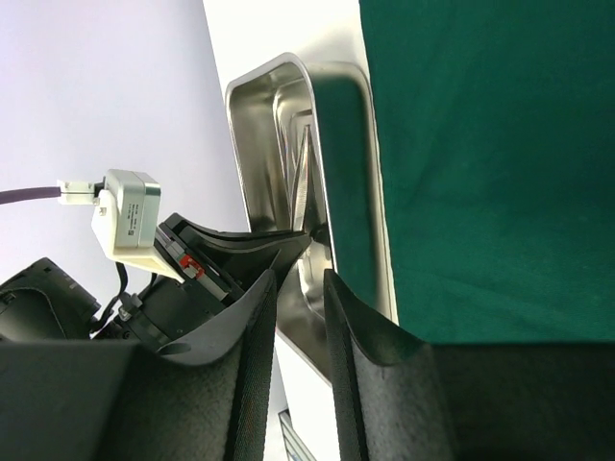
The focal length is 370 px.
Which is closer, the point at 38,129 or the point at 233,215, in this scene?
the point at 38,129

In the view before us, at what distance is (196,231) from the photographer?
0.880 ft

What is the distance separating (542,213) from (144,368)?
160 millimetres

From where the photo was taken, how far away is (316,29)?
254 millimetres

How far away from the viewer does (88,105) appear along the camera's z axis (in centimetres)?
44.7

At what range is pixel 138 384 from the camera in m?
0.032

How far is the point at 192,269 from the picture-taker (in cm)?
24.9

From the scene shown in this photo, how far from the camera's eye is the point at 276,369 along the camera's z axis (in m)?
0.587

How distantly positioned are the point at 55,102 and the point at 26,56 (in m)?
0.053

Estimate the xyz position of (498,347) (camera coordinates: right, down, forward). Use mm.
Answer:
(18, 11, 34)

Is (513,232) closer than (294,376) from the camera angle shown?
Yes

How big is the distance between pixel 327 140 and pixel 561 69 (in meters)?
0.114

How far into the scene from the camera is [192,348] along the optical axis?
73 millimetres

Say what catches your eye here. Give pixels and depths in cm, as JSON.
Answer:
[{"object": "tray", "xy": [259, 116], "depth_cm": 34.4}]

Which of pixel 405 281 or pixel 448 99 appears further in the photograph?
pixel 405 281

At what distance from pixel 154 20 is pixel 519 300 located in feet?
1.673

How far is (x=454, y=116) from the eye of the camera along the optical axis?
17.3 centimetres

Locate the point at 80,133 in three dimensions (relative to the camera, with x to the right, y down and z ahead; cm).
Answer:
(-27.1, -11.6, 44.7)
